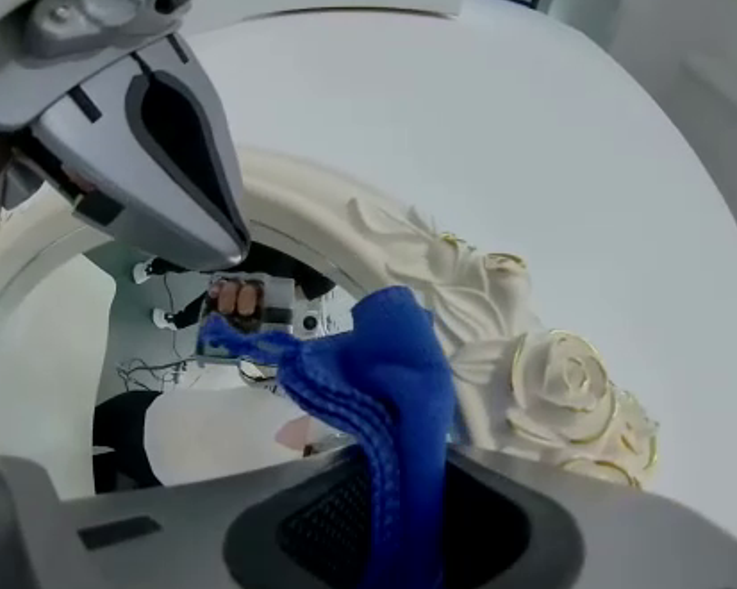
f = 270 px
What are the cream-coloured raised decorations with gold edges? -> Sculpted roses
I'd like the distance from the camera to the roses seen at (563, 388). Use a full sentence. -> The distance between the camera and the roses seen at (563, 388) comes out to 87 mm.
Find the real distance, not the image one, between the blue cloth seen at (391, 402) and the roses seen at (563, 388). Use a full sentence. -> The distance from the blue cloth seen at (391, 402) to the roses seen at (563, 388) is 69 mm.
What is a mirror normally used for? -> It is used for seeing your own reflection.
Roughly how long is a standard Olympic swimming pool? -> An Olympic swimming pool is 50 metres long.
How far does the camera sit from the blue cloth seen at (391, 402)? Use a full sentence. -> The blue cloth seen at (391, 402) appears at a camera distance of 90 mm.
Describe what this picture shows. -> A robot gripper holds a blue cloth over a mirror with a cream floral frame on a white surface, and people and equipment are reflected in the glass.
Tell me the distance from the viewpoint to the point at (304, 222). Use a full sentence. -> The distance between the lens and the point at (304, 222) is 165 mm.
